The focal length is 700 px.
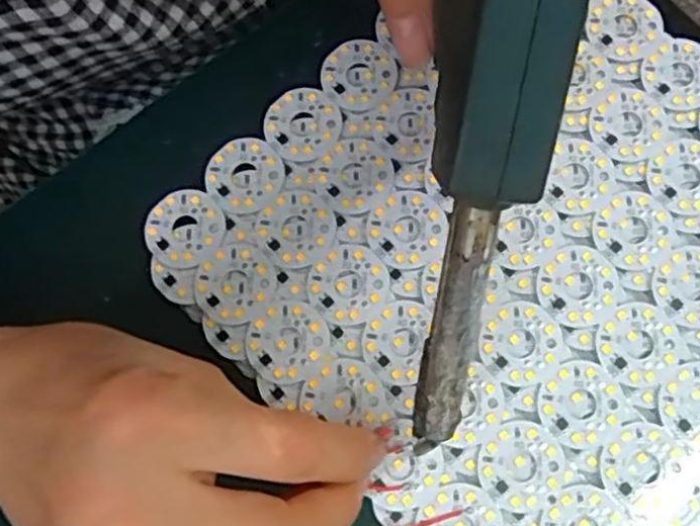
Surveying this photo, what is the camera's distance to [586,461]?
0.243 m

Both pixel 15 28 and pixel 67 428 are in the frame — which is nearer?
pixel 67 428

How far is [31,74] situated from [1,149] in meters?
0.173

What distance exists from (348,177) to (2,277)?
5.56 inches

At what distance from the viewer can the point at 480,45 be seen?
0.517 feet

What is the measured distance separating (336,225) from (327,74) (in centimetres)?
6.4

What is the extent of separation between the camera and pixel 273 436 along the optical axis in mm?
207

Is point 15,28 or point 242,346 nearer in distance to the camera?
point 15,28

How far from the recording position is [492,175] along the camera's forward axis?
174 millimetres

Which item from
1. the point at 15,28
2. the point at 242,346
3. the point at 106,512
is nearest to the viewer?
the point at 106,512

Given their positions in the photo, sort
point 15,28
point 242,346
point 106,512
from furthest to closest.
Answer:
point 242,346, point 15,28, point 106,512

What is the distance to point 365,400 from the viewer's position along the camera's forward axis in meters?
0.263

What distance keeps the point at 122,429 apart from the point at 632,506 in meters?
0.167

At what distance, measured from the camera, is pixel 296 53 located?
313mm

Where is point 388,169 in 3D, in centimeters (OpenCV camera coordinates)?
(1.8, -3.7, 28.0)

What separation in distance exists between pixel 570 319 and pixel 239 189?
139 millimetres

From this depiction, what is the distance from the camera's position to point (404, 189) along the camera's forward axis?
0.277 meters

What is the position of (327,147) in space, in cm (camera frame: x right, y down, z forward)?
(-0.7, -4.7, 28.7)

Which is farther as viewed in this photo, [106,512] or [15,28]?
[15,28]

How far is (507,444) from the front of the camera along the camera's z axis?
9.83 inches

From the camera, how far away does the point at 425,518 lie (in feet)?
0.823

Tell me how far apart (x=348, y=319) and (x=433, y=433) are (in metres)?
0.065

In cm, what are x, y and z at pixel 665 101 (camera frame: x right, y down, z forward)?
(12.8, -6.5, 26.4)
